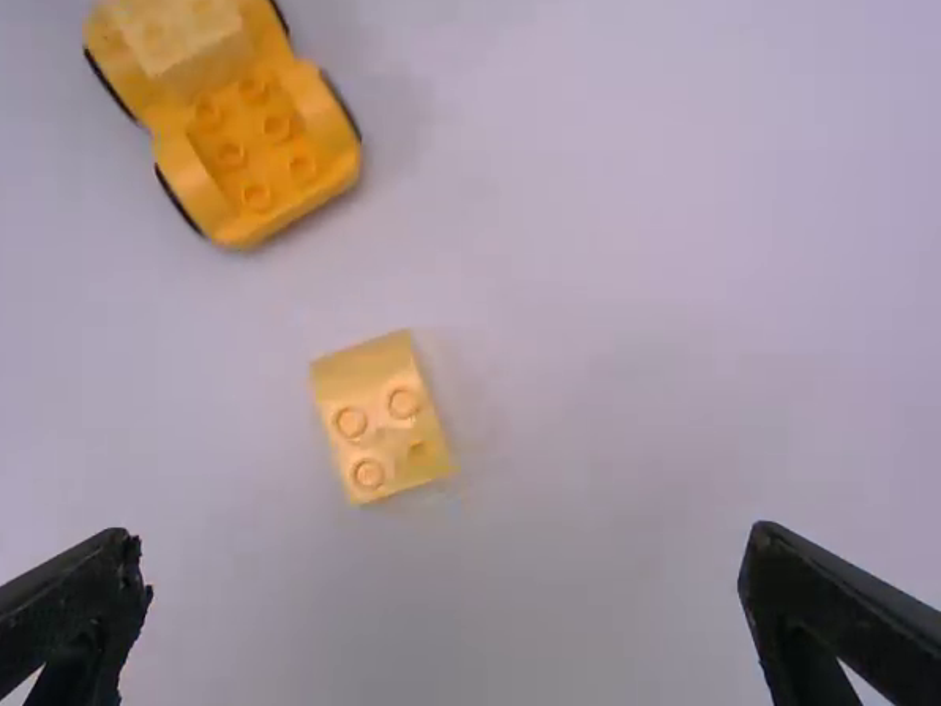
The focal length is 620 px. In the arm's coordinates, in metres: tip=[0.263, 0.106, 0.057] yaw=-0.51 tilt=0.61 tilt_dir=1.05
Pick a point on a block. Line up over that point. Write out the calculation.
Block: pixel (384, 417)
Going straight down, the gripper lands at: (440, 496)
Gap right in the picture ~ -0.015 m
Gap up in the picture ~ 0.024 m
Picture right, in the arm's axes = (cos(yaw), sin(yaw)) = (cos(-0.51), sin(-0.51)) = (0.873, -0.488)
Picture up, in the arm's axes = (-sin(yaw), cos(yaw)) = (0.488, 0.873)
Move = gap right * picture right + gap up * picture up = -0.015 * (0.873, -0.488) + 0.024 * (0.488, 0.873) = (-0.001, 0.028) m
Goal = tip + move = (0.263, 0.106) + (-0.001, 0.028) = (0.262, 0.134) m
Length of the move = sqrt((-0.001)**2 + 0.028**2) = 0.028 m
Lined up before moving (within 0.02 m)? 0.028 >= 0.02, so no
